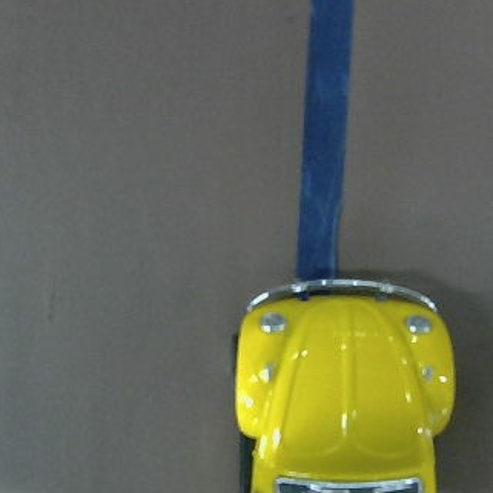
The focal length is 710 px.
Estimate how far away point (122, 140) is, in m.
0.164
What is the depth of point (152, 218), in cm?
16.6
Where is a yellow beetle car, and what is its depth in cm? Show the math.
Position in the image: (343, 360)
Opposite edges: (252, 467), (433, 467)
Apparent size = 433 − 252 = 181 px
True size ≈ 3.6 cm
Depth = focal length × true size / apparent size = 710 × 3.6 / 181 = 14.1 cm
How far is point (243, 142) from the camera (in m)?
0.165
